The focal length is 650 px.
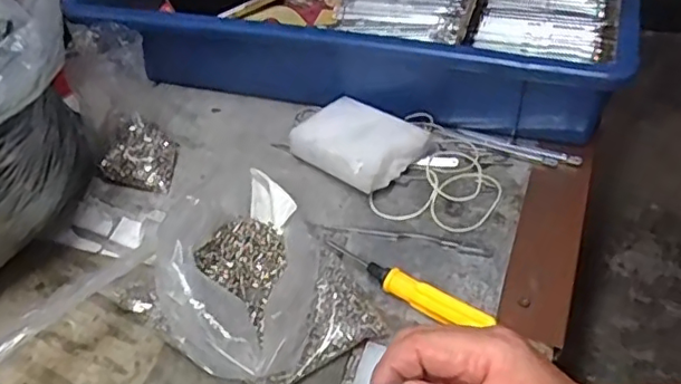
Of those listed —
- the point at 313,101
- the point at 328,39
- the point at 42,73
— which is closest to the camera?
the point at 42,73

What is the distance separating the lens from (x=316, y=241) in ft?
1.325

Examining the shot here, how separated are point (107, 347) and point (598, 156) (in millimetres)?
1121

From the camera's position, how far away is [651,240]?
1.160 meters

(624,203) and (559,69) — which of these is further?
(624,203)

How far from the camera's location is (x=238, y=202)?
44.1 cm

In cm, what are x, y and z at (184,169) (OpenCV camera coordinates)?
(-11.4, -1.7, 47.1)

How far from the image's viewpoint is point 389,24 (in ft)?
1.747

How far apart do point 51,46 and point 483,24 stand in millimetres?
298

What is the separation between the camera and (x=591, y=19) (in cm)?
46.7

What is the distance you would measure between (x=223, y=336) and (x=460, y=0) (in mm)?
340

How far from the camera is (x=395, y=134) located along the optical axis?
43.7 cm

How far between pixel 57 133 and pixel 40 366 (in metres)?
0.137

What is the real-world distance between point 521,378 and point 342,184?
0.696 ft

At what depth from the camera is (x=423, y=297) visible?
14.60 inches

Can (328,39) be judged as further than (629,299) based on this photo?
No

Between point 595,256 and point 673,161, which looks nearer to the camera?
point 595,256

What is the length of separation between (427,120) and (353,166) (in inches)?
3.23

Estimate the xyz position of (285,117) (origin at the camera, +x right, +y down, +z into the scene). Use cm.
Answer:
(-4.3, -5.7, 49.9)

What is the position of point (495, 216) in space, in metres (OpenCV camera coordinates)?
(0.101, 0.016, 0.423)

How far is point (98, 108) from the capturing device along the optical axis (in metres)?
0.446

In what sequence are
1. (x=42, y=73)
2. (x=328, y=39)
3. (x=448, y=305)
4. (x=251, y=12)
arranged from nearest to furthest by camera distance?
(x=42, y=73) → (x=448, y=305) → (x=328, y=39) → (x=251, y=12)

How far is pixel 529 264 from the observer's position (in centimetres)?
39.1
